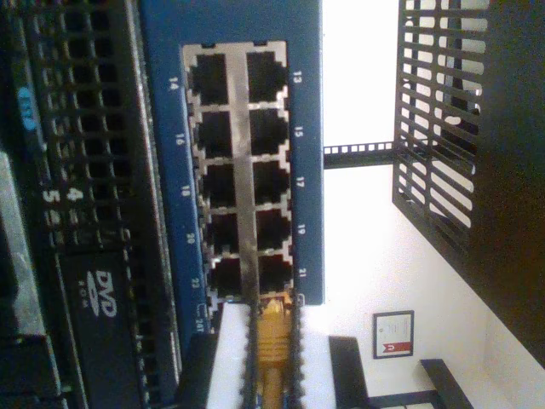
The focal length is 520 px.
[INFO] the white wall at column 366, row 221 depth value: 3.4 m.
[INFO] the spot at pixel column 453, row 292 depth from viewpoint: 3.9 m.
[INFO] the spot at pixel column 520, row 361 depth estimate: 3.7 m.
